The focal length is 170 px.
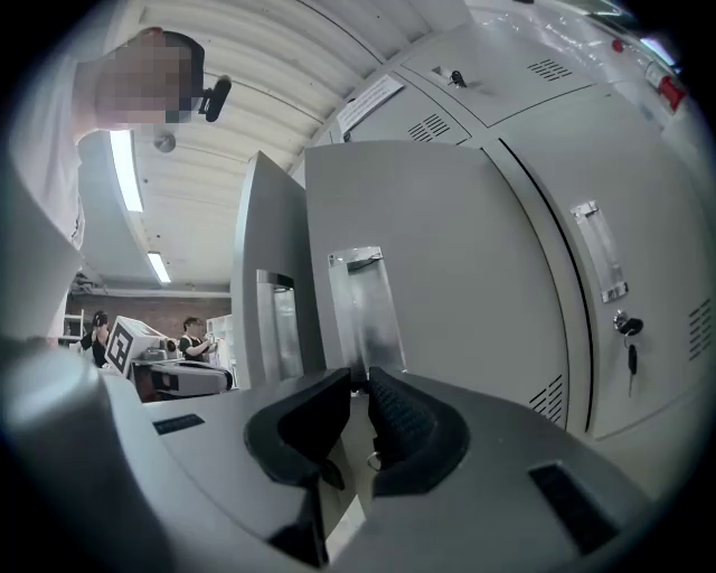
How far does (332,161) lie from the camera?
142mm

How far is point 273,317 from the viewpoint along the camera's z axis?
0.125 meters

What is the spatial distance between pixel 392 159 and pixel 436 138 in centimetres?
18.0

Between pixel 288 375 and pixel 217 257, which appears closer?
pixel 288 375

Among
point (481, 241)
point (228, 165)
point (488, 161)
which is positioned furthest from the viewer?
point (228, 165)

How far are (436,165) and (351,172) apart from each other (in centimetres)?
9.7

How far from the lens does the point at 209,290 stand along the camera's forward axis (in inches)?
120.44

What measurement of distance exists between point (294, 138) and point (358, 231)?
6.072 ft

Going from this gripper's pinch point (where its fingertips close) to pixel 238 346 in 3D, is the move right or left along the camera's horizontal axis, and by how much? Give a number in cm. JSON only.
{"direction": "left", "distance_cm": 7.7}

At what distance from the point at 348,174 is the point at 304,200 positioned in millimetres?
96

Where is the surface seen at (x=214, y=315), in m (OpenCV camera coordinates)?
(-3.354, 0.701, 3.176)

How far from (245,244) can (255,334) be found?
69 millimetres

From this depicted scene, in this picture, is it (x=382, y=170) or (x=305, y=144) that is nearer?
(x=382, y=170)

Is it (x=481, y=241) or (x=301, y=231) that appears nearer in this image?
(x=481, y=241)

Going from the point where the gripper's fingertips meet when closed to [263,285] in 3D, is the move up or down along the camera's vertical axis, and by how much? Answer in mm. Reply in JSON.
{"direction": "up", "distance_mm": 52}

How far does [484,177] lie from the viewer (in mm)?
158

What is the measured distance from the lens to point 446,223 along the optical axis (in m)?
0.142

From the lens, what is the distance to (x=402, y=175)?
0.146 meters

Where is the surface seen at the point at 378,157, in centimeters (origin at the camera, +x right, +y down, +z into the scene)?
(2.0, -13.2, 14.9)

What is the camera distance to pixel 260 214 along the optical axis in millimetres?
135

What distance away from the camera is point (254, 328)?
0.107 meters

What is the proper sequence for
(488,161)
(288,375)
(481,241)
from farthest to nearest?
(488,161) → (481,241) → (288,375)

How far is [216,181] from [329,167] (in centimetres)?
209.8

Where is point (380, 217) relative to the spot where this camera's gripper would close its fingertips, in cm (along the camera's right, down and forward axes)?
(2.6, -11.0, 3.0)

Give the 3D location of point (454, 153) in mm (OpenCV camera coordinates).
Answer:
(120, -164, 162)

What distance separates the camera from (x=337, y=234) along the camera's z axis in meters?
0.130

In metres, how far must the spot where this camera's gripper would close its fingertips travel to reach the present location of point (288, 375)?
0.055
